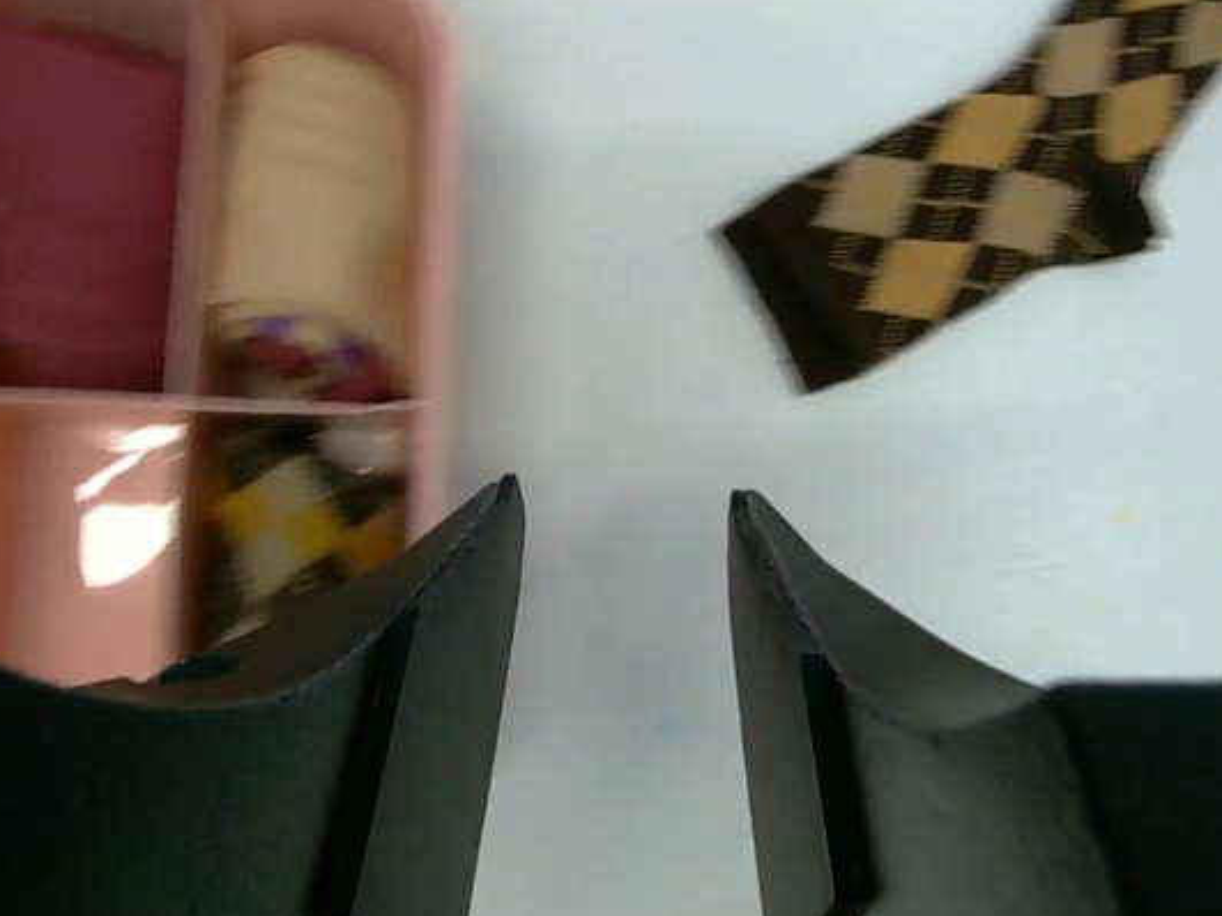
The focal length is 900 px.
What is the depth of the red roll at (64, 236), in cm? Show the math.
Physical size ~ 9.2 cm
Opposite edges: (57, 384), (76, 32)
Size in the image = sqrt((76 - 57)**2 + (384 - 32)**2) = 353 px
Distance from the camera = focal length * physical size / size in the image = 900 * 9.2 / 353 = 23.5 cm
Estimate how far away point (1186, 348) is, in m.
0.388
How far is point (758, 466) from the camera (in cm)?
33.1
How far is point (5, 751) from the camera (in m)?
0.038
